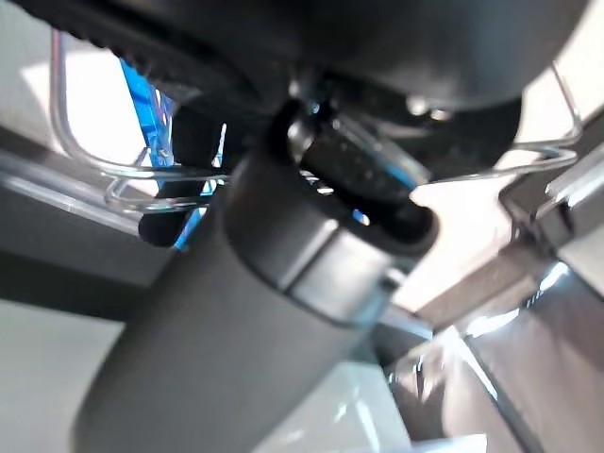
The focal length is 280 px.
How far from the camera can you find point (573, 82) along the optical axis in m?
0.71

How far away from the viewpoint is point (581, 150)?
0.73 meters

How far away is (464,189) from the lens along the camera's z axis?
2.875 ft

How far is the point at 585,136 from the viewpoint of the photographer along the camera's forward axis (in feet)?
2.39

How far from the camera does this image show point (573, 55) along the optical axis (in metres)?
0.65

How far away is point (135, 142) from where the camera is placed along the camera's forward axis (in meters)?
0.52

